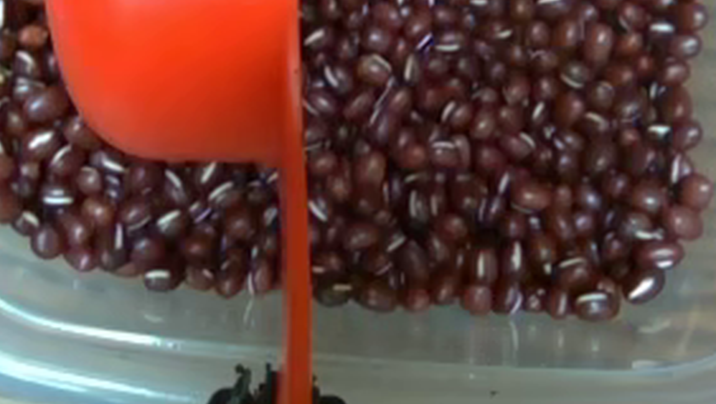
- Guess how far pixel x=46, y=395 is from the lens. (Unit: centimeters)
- 17.9 cm
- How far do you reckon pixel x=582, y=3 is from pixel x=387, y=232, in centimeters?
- 6.0 cm
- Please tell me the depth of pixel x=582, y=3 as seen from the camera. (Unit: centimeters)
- 16.4 cm
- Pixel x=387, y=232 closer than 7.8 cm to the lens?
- No
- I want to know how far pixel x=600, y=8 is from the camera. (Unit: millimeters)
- 165 mm
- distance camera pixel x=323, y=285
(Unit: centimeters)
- 15.5 cm
